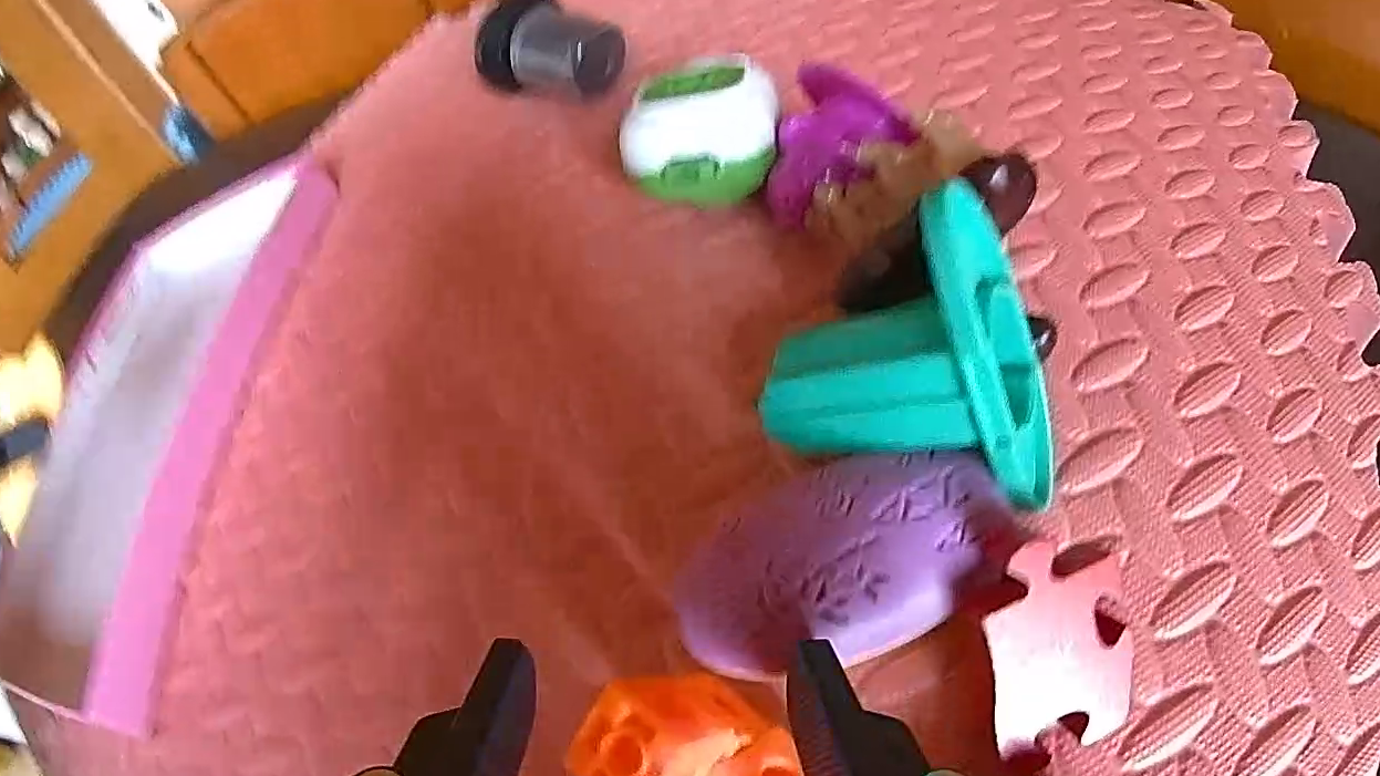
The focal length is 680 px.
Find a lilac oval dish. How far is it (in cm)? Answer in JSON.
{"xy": [861, 552], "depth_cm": 12.6}
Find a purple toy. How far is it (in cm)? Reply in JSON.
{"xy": [818, 143], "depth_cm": 18.0}
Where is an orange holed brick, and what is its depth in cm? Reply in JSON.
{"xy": [652, 737], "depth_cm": 11.4}
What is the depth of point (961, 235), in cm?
11.5
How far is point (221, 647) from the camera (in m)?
0.203
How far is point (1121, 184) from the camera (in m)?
0.181
